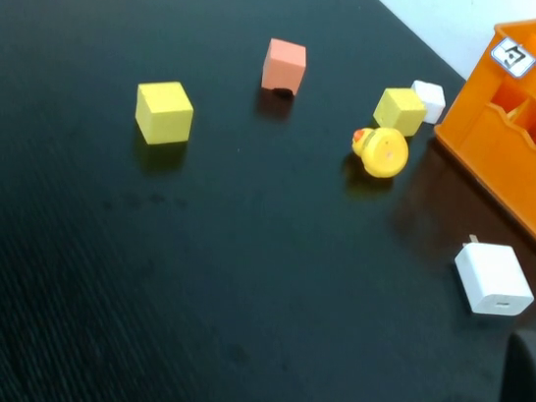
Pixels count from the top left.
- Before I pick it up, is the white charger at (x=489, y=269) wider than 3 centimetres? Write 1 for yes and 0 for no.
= 1
